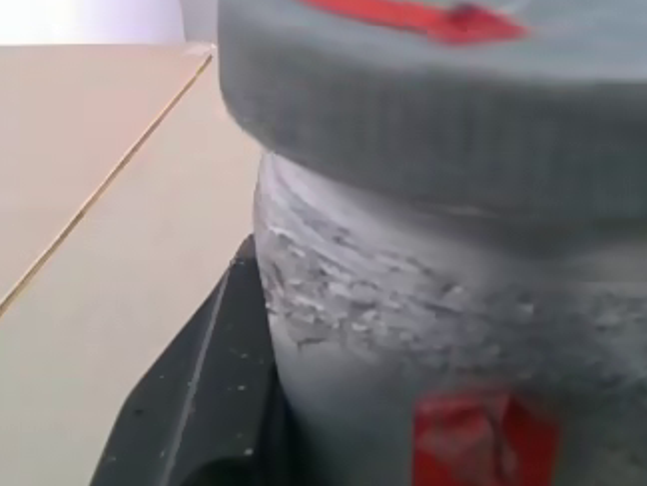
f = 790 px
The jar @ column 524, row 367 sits 6 cm from the camera.
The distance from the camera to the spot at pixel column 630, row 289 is 5 cm.
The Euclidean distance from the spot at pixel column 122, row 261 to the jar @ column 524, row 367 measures 38 cm.
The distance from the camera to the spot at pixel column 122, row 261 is 41 cm.
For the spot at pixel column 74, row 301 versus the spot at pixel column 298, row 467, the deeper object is the spot at pixel column 74, row 301.
